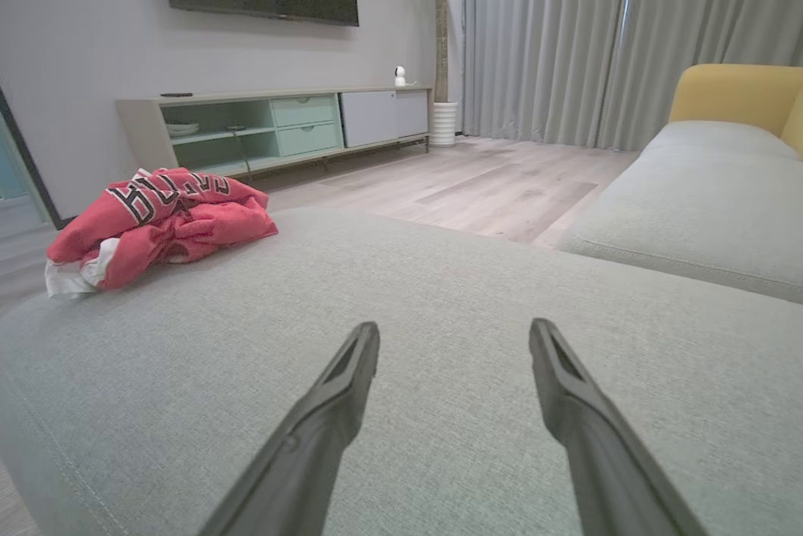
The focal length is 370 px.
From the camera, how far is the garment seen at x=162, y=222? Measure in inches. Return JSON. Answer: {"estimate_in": 16.3}
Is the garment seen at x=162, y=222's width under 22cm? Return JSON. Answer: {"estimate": true}
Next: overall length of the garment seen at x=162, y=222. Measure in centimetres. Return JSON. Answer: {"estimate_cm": 24.2}
